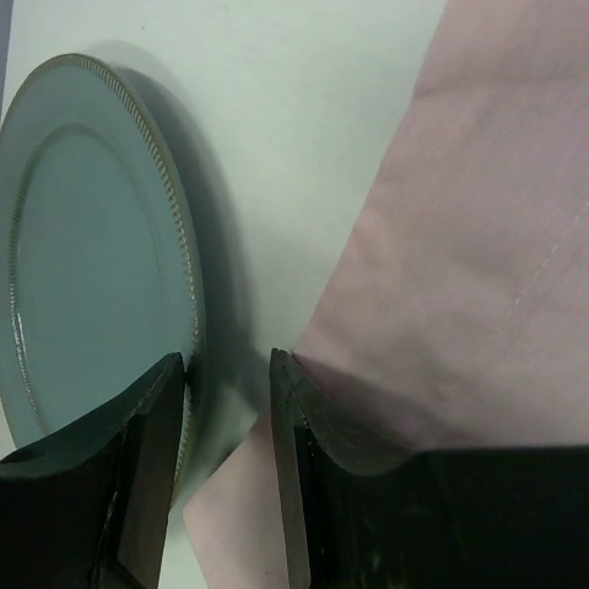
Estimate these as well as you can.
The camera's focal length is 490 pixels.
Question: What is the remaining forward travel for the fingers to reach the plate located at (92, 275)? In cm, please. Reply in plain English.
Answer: Along where the gripper points, the separation between its tips and the plate is 6.9 cm.

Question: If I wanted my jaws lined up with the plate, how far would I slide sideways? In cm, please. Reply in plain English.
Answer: Relative to the jaws, the side-to-side position of the plate is 6.3 cm left.

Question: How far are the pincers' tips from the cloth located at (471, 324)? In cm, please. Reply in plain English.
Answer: The distance separating the cloth located at (471, 324) from the fingertips is 7.2 cm.

